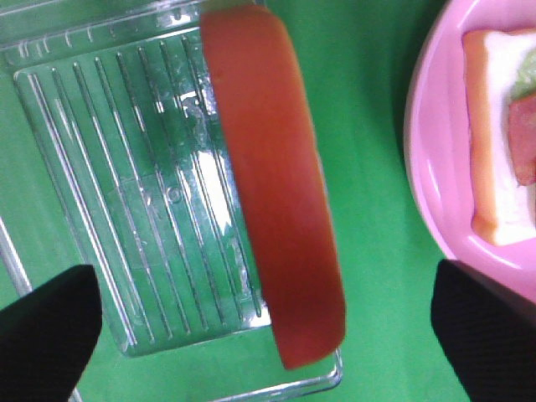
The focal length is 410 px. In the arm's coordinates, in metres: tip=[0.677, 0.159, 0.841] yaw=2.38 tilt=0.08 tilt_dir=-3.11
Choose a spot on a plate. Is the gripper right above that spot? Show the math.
Plate: at (436, 130)
Going straight down, the gripper lands at: (266, 291)
Error right in the image ≈ 0.094 m
Error up in the image ≈ 0.030 m
Image right, in the arm's axes = (cos(yaw), sin(yaw)) = (cos(2.38), sin(2.38)) = (-0.724, 0.690)
Image up, in the arm's axes = (-sin(yaw), cos(yaw)) = (-0.690, -0.724)
Move = error right × image right + error up × image up = 0.094 × (-0.724, 0.690) + 0.030 × (-0.690, -0.724) = (-0.089, 0.043) m
Target = tip + move = (0.677, 0.159) + (-0.089, 0.043) = (0.588, 0.202) m
Length of the move = √((-0.089)² + 0.043²) = 0.099 m
Lined up (within 0.02 m)? 0.099 ≥ 0.02, so no
